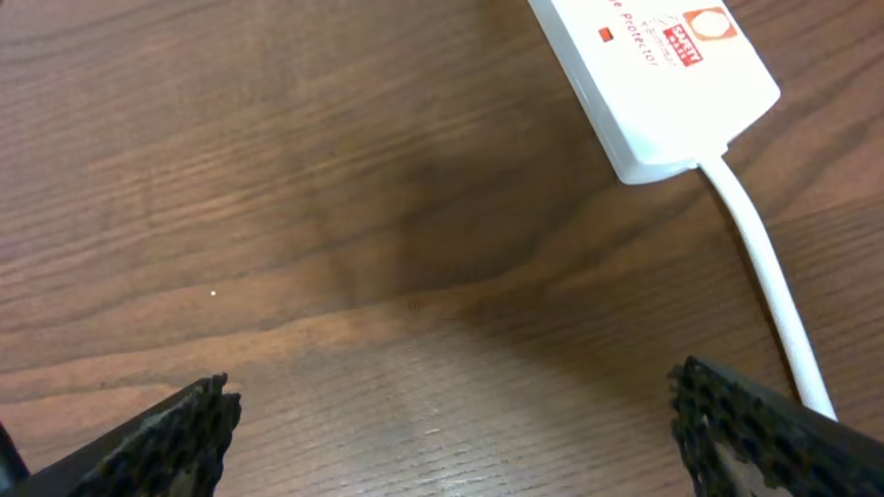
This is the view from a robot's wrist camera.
sideways and vertical correction to aim the gripper at the white adapter at column 670, row 80?
A) 0.088 m left, 0.058 m down B) 0.088 m right, 0.058 m up C) 0.088 m left, 0.058 m up D) 0.088 m right, 0.058 m down
B) 0.088 m right, 0.058 m up
